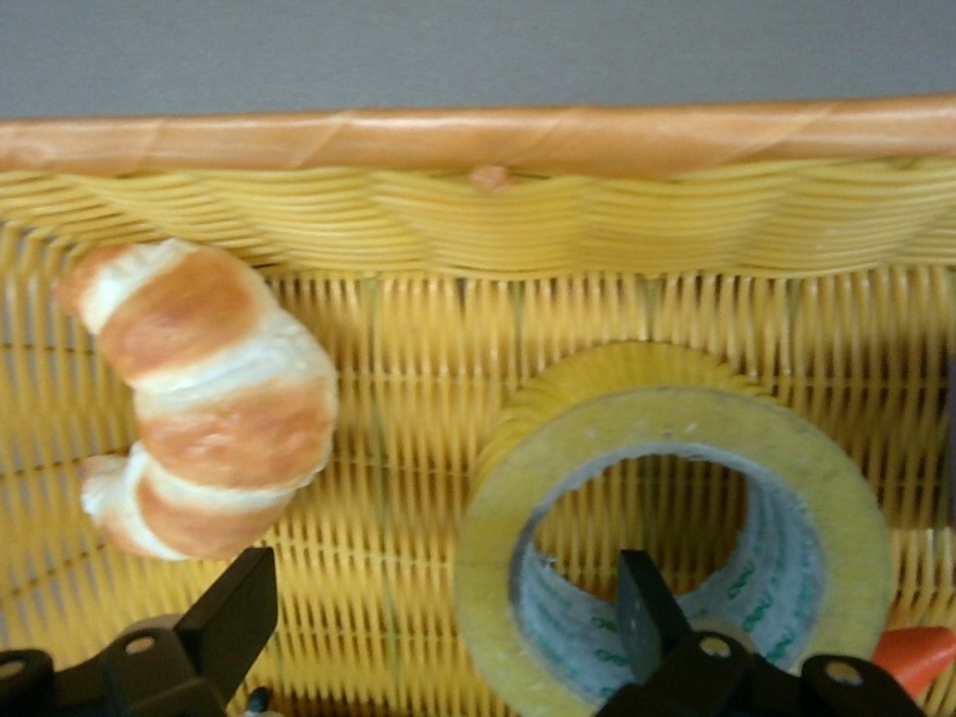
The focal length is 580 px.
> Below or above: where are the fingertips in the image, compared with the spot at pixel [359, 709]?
The fingertips appear above the spot at pixel [359, 709] in the image.
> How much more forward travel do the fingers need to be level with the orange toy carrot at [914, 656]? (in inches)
Roughly 0.5 in ahead of the tips.
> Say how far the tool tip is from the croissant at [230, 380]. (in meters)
About 0.082 m.
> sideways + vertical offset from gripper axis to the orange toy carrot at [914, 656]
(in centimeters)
The in-plane displacement from the gripper axis to the orange toy carrot at [914, 656] amounts to 14.5 cm right and 3.0 cm down.
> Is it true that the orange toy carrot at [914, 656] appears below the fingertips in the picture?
Yes.
